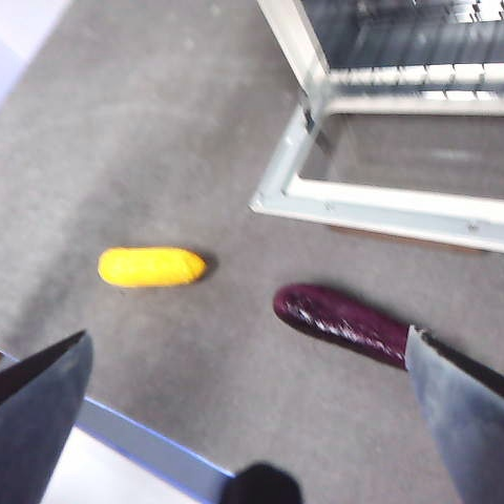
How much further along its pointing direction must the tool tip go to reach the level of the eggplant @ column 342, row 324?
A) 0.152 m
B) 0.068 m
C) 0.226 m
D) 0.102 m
C

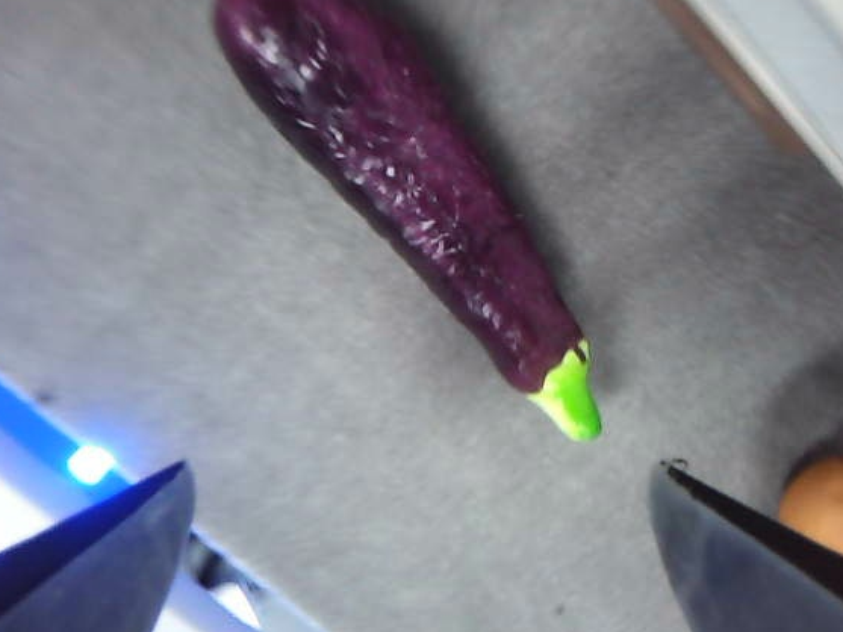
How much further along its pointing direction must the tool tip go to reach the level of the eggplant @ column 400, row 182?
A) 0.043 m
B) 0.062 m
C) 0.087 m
C

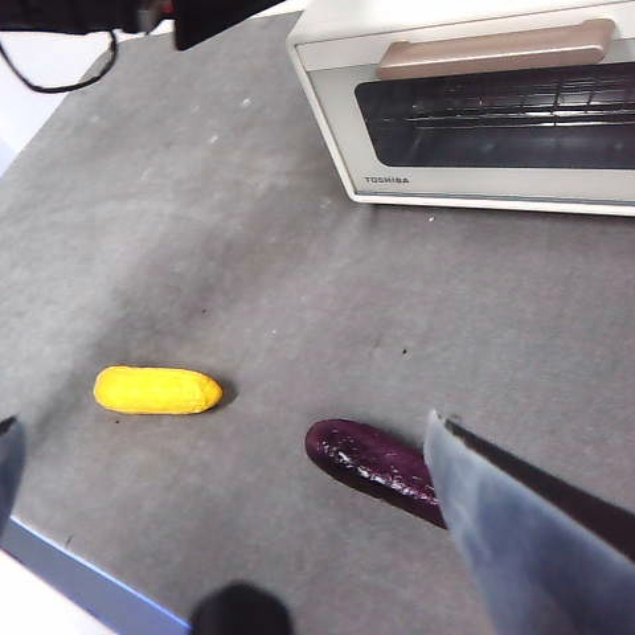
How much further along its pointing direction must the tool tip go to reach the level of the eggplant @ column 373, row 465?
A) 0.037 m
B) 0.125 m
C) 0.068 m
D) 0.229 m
D

